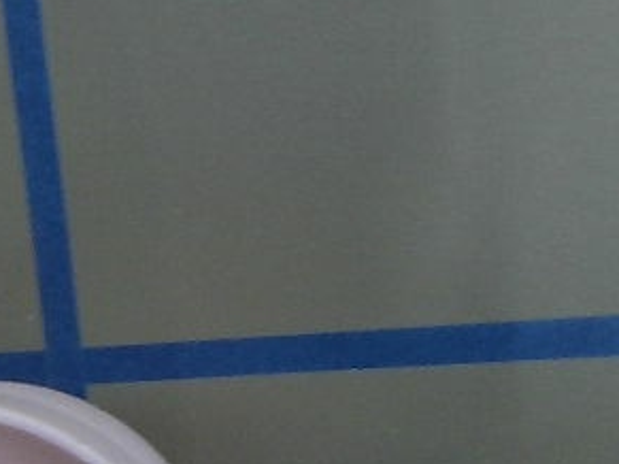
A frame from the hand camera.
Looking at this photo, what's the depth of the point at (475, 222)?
24.3 centimetres

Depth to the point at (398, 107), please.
23.9 centimetres

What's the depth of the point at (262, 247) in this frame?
24.8 centimetres

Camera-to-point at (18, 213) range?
25.1 centimetres

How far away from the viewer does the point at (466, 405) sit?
25.2 centimetres

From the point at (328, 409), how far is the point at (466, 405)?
3.4 centimetres

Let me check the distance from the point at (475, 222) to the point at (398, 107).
3.3 centimetres

